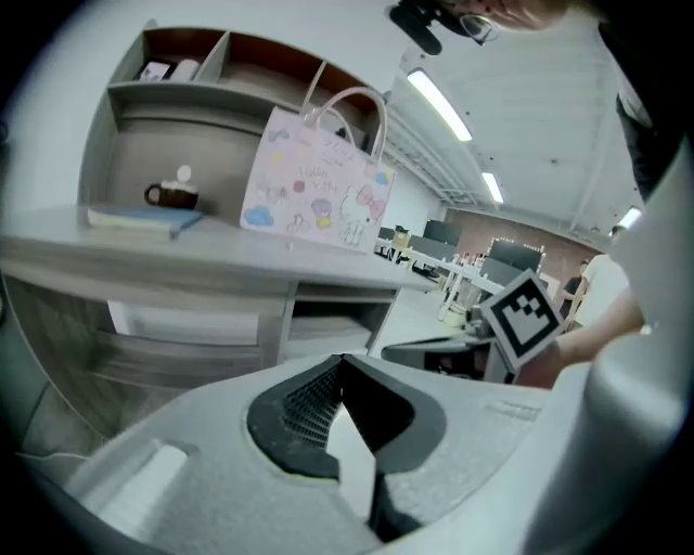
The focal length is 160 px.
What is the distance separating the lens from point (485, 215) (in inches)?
144.30

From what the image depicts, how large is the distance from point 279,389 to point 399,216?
444.5 cm

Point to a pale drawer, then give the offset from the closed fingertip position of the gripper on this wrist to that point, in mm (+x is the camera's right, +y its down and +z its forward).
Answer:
[324, 324], offset (-48, 52, 234)

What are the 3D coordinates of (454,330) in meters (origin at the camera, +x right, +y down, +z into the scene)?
(1.468, 0.716, 1.860)

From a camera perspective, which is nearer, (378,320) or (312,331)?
(312,331)

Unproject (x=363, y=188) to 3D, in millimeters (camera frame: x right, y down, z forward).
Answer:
(52, -227, 390)

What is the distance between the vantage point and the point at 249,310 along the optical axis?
200 millimetres

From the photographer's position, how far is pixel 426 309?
2298 mm

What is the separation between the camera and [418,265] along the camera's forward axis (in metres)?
3.108

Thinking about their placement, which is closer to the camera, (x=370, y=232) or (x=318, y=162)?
(x=318, y=162)

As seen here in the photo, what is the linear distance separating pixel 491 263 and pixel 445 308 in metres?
0.838

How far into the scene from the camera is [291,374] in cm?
7.8

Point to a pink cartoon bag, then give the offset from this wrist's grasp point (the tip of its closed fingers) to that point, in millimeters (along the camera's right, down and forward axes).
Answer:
(316, 183), offset (-68, -256, 219)

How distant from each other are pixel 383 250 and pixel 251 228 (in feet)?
11.567

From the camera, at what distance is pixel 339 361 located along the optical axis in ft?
0.316

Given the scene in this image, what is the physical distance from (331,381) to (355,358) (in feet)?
0.067

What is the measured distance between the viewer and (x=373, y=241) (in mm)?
465

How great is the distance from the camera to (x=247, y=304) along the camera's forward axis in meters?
0.196

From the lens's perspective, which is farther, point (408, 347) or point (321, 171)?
point (321, 171)

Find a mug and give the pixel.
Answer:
[171,195]
